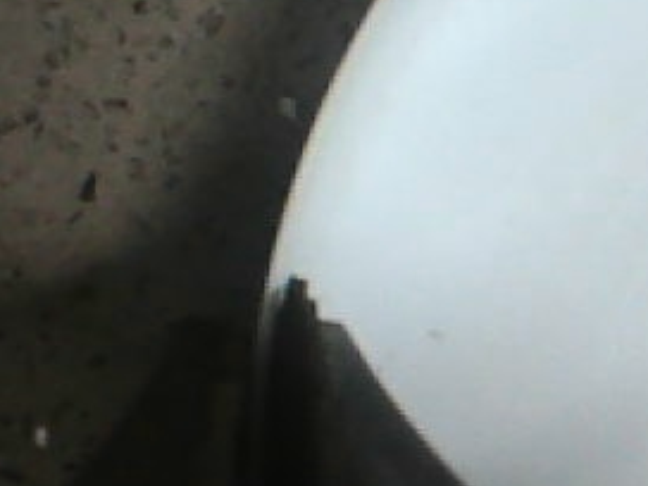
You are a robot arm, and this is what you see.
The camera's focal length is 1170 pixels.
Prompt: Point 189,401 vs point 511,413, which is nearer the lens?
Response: Point 189,401

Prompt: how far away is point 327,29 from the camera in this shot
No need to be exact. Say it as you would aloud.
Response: One hundred fifty-five millimetres

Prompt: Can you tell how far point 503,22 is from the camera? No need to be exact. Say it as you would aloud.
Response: One hundred sixty-one millimetres

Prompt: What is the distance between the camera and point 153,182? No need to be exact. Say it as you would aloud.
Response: One hundred forty-two millimetres

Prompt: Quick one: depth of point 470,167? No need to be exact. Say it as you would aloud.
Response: One hundred fifty-eight millimetres

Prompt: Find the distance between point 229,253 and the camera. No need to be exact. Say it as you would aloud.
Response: One hundred forty-five millimetres

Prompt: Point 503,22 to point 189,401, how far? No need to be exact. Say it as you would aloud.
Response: Eighty-two millimetres

